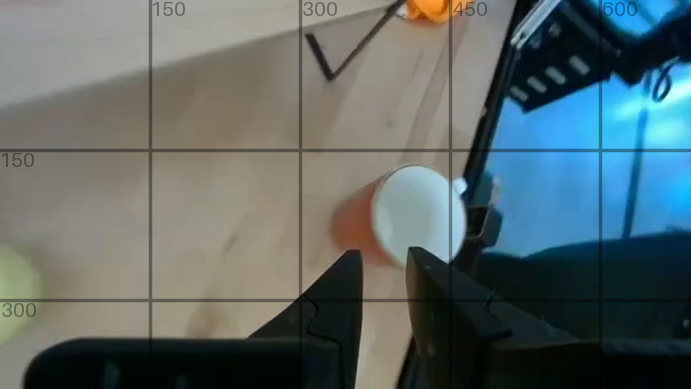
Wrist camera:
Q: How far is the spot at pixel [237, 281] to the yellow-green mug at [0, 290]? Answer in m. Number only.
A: 0.171
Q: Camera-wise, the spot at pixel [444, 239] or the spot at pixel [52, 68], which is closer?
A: spot at pixel [52, 68]
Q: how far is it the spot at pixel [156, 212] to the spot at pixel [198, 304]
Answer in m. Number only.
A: 0.092
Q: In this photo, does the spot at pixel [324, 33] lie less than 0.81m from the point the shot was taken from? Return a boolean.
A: True
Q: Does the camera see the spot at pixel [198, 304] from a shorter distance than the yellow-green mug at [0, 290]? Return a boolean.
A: False
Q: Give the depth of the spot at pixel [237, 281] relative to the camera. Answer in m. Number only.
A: 0.348
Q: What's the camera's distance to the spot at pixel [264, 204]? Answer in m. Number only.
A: 0.371
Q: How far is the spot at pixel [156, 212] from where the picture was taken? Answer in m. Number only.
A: 0.329
